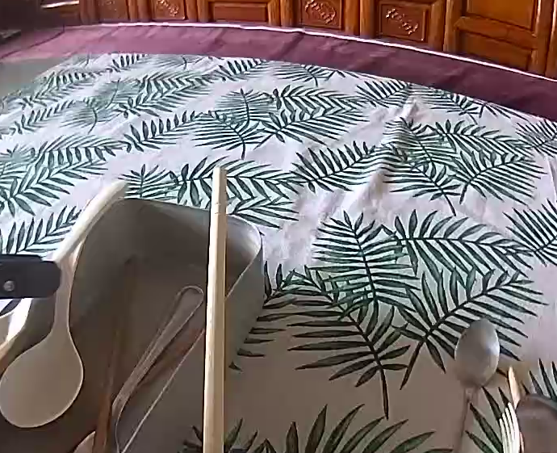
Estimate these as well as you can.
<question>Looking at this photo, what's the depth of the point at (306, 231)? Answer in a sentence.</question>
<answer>The depth is 15.6 in.</answer>
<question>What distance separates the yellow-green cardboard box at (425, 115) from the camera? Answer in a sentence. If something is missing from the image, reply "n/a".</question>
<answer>n/a</answer>
